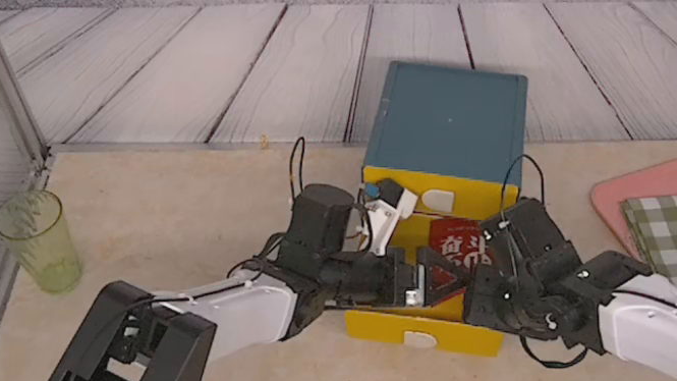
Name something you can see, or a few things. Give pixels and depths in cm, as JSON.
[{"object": "green transparent plastic cup", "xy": [56, 269], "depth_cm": 103.6}]
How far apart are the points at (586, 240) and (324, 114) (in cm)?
44.6
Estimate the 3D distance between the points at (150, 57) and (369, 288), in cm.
53.9
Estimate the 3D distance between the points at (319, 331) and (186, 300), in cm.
43.5
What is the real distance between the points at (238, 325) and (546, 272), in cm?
27.8
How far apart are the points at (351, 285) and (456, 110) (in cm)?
27.4
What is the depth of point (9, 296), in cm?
106.6
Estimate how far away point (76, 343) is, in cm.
56.0
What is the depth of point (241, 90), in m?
1.190
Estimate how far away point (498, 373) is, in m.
0.977
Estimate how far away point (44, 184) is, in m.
1.206
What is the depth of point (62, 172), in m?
1.224
